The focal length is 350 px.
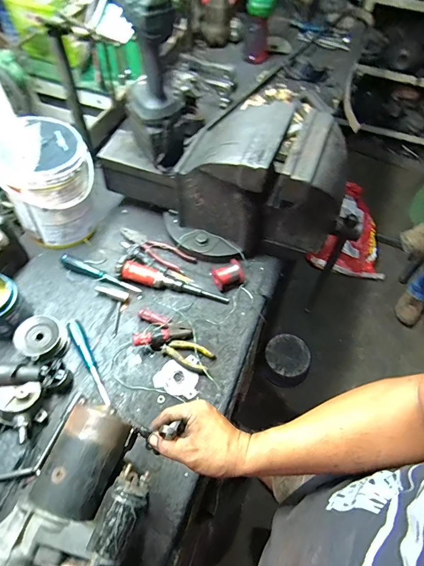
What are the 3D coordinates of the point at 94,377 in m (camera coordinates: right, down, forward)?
(-0.216, 0.176, 0.640)

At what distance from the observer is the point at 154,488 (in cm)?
57.1

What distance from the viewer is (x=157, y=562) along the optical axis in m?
0.51

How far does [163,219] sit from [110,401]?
439 millimetres

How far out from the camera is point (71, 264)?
77.1 cm

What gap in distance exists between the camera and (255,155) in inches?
23.46

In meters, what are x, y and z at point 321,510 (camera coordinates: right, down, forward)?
(0.120, 0.248, 0.359)

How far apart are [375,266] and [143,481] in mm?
1817

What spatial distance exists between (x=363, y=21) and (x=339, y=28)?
0.12 meters

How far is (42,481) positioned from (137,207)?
645 millimetres

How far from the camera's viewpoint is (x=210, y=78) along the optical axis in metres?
1.08

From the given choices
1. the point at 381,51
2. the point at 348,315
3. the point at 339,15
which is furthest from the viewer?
the point at 381,51

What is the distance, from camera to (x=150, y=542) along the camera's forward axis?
52.5cm

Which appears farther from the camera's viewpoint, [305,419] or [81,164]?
[81,164]

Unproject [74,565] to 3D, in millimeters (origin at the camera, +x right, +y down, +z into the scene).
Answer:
(-149, 309, 366)

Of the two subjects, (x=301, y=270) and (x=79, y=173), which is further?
(x=301, y=270)

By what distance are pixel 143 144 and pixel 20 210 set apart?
29.0 centimetres

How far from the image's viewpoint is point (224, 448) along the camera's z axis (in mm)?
411

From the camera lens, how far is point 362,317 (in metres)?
1.76

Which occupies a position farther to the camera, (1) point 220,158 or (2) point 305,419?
(1) point 220,158

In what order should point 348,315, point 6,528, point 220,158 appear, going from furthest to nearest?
point 348,315 > point 220,158 > point 6,528

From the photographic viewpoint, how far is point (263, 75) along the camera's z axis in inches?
48.52

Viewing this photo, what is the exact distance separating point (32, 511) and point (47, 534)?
29 millimetres
